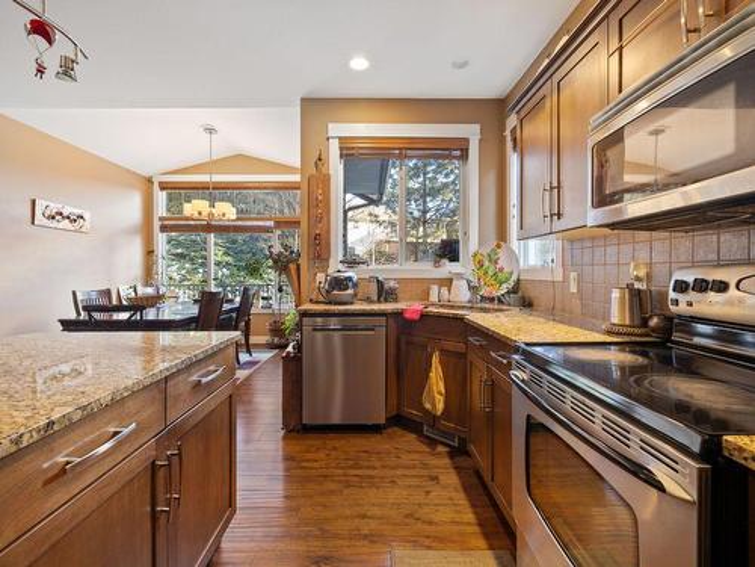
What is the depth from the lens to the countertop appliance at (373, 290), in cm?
326.4
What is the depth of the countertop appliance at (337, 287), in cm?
303.9
